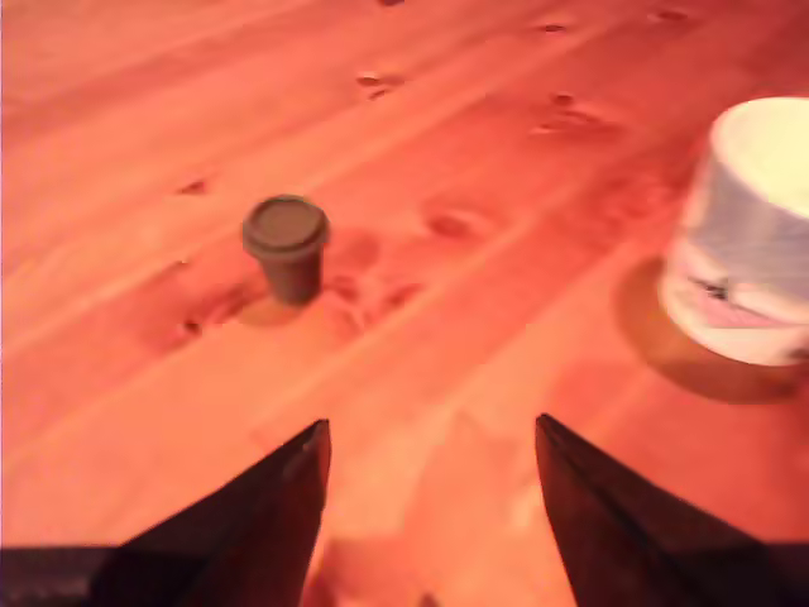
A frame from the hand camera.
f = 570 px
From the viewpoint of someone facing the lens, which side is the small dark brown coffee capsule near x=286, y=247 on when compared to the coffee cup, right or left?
right
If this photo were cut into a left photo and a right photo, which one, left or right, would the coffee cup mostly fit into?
right
